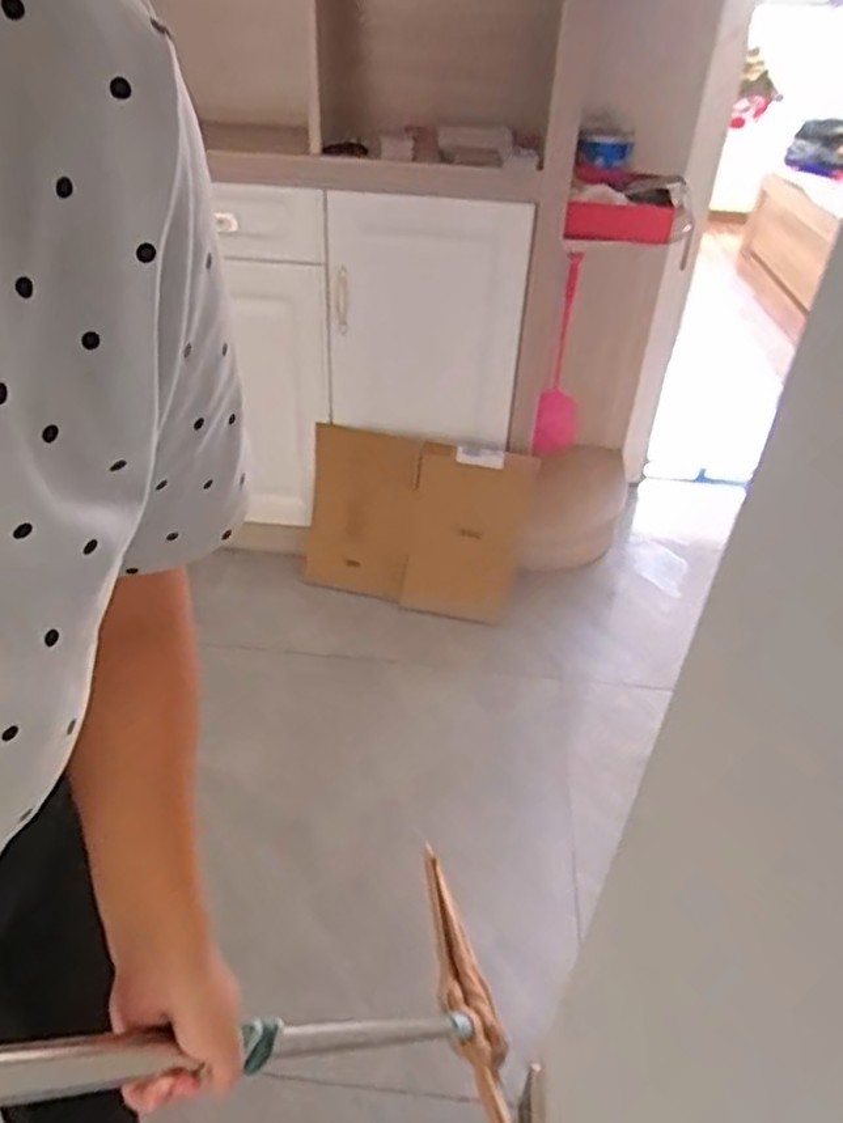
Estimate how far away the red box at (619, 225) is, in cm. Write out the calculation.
Endpoints: (565, 220), (673, 225)
Actual size ≈ 23.3 cm
Apparent size = √((673 − 565)² + (225 − 220)²) = 108 px
Focal length ≈ 790 px
Distance = focal length × actual size ÷ apparent size = 790 × 23.3 ÷ 108 = 170.4 cm
